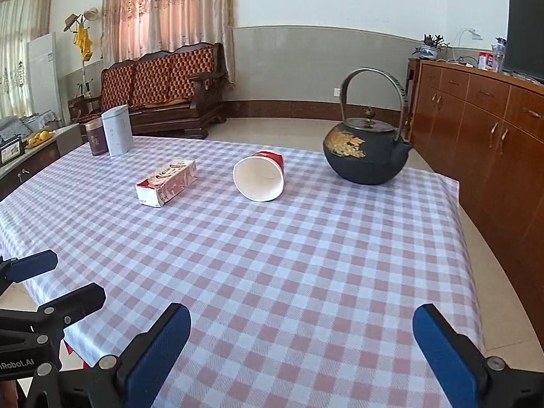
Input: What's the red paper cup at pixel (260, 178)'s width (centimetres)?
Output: roughly 7.4 cm
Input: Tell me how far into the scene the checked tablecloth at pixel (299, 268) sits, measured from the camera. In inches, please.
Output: About 10.9 in.
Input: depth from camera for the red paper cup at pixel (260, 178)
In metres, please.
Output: I'd estimate 0.376 m.
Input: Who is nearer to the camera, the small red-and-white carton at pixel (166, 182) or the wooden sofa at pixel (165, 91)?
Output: The closer one is the small red-and-white carton.
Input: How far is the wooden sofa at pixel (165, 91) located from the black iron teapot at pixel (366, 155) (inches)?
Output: About 103.9 in.
